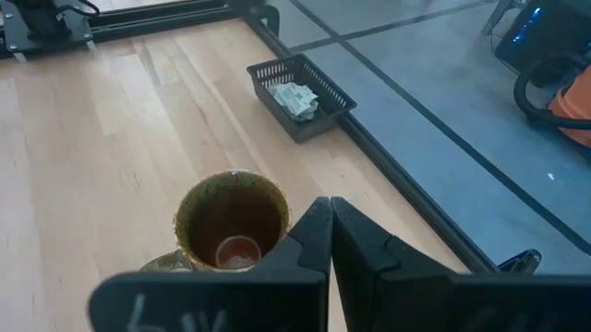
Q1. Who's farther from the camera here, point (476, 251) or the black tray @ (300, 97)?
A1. The black tray @ (300, 97).

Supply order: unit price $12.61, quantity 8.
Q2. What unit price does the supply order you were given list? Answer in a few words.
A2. $12.61 per unit

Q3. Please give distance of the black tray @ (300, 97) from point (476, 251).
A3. About 0.321 m.

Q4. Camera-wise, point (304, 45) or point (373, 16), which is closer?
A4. Point (304, 45).

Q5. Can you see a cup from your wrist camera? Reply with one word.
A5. Yes

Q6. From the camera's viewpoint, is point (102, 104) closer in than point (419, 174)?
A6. Yes.

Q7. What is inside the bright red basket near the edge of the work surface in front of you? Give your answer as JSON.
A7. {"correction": "the basket is black, not red", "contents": "something pale, white and greenish, like small packets"}

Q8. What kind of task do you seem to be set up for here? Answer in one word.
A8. Pick-and-place

